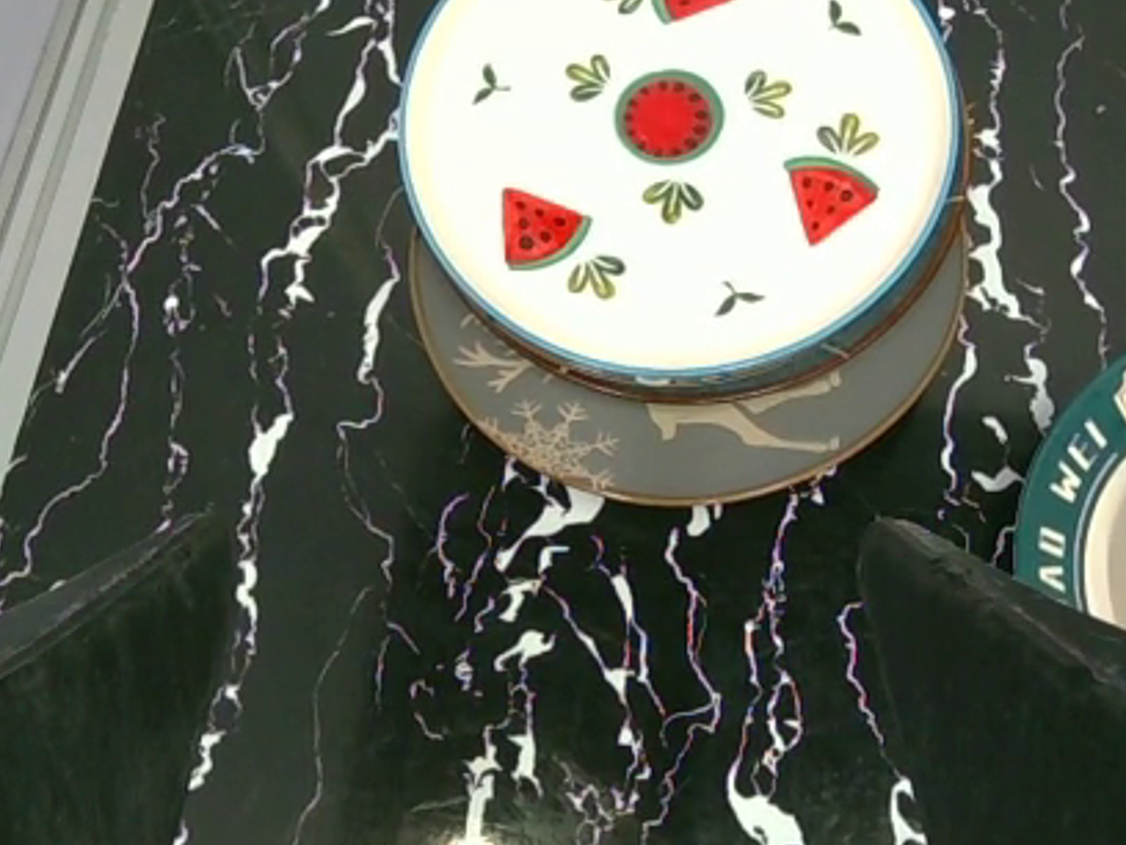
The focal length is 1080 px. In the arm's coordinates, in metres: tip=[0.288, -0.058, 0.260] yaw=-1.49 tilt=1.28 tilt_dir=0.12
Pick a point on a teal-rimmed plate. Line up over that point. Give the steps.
Teal-rimmed plate: pixel (1102, 459)
Going straight down, the gripper lands at: (633, 751)
Gap right in the picture: about 0.169 m
Gap up in the picture: about 0.098 m
Picture right, in the arm's axes = (cos(yaw), sin(yaw)) = (cos(-1.49), sin(-1.49)) = (0.081, -0.997)
Picture up, in the arm's axes = (-sin(yaw), cos(yaw)) = (0.997, 0.081)
Move = gap right * picture right + gap up * picture up = 0.169 * (0.081, -0.997) + 0.098 * (0.997, 0.081) = (0.111, -0.161) m
New position = tip + move = (0.288, -0.058) + (0.111, -0.161) = (0.399, -0.219) m
Distance to move = sqrt(0.111^2 + (-0.161)^2) = 0.196 m
Lined up before the move (within 0.02 m)? 0.196 >= 0.02, so no
